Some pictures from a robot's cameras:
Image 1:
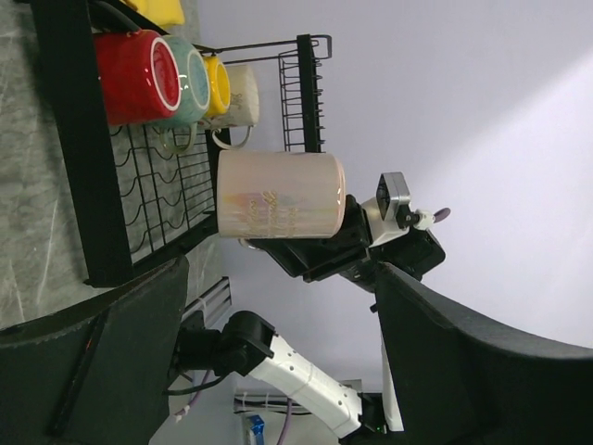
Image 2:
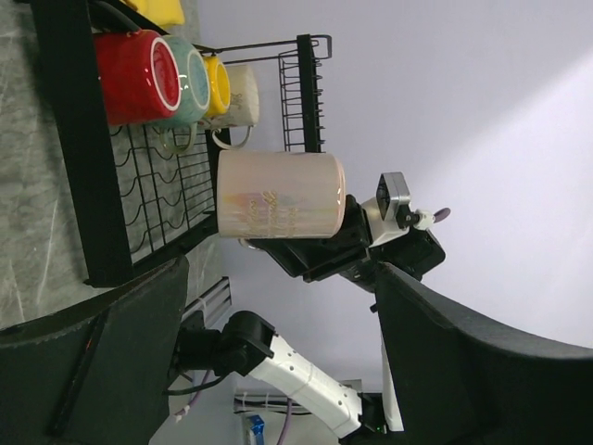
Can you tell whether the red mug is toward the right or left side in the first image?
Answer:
left
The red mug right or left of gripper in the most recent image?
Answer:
left
